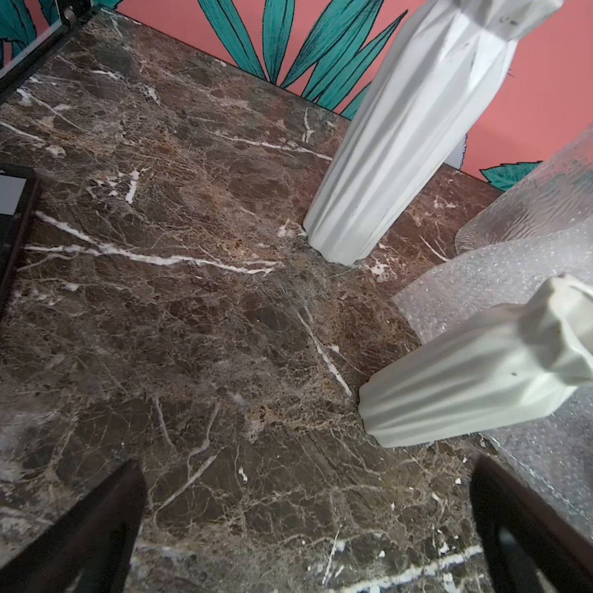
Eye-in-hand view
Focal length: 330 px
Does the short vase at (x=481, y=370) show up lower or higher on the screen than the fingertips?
higher
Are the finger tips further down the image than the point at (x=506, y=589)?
no
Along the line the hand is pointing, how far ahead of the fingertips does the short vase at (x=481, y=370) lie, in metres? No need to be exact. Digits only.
0.08
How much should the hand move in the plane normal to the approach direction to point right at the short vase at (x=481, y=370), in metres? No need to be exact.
right 0.09 and down 0.03
